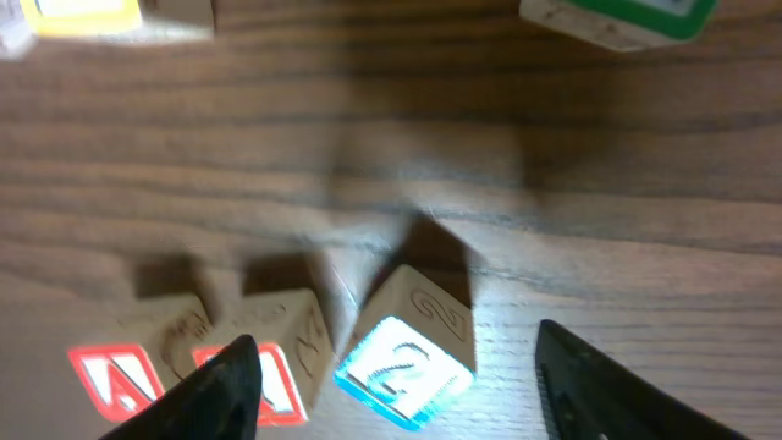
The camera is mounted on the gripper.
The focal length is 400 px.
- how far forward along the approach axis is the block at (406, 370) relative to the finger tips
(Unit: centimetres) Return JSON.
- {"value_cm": 0.8}
